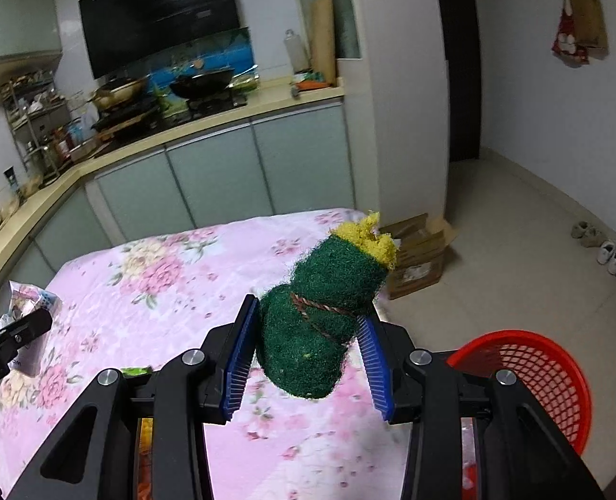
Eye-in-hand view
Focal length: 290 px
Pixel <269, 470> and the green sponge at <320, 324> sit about 206mm from each other.
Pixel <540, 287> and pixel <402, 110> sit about 996mm from each other.
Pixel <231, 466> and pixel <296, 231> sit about 357mm from each other.
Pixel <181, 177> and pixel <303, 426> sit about 1119mm from each other.
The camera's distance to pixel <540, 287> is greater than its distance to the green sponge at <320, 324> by 923mm.
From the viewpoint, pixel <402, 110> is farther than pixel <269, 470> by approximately 677mm.
